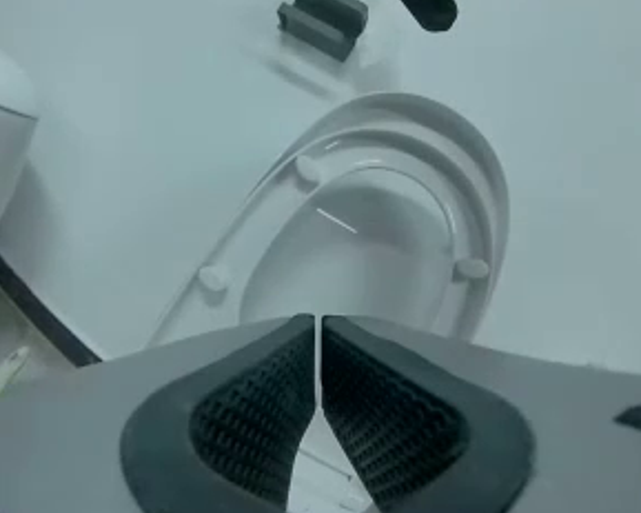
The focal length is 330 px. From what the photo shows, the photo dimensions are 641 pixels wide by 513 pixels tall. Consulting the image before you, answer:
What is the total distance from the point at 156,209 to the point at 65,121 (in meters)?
0.362

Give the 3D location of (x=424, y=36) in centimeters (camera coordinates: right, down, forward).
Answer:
(21.9, -43.2, 55.7)

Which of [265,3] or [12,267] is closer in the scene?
[265,3]

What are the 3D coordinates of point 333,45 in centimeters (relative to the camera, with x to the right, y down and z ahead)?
(2.8, -40.5, 55.9)

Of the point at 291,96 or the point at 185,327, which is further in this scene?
the point at 291,96

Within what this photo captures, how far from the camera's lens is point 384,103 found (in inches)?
18.06

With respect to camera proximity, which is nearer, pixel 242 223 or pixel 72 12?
pixel 242 223

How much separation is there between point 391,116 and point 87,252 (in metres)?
0.768

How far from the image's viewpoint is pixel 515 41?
543mm

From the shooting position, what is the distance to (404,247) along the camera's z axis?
0.480 meters

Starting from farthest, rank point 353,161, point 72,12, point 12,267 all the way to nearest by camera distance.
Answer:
point 12,267 > point 72,12 > point 353,161

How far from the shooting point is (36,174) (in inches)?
28.07

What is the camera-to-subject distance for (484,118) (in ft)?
1.926

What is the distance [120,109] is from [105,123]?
5.4 cm

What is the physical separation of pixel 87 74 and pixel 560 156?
1125mm

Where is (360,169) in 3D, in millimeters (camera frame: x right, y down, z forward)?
(53, -111, 425)

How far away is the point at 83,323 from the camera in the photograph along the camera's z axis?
789 mm

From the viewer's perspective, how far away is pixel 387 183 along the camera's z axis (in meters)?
0.461

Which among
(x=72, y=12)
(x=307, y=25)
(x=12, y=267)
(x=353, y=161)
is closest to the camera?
(x=353, y=161)

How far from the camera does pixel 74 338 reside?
31.30 inches

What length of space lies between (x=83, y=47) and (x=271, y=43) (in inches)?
20.55

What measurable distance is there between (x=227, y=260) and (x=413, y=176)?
0.272 metres

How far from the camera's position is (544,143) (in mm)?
587
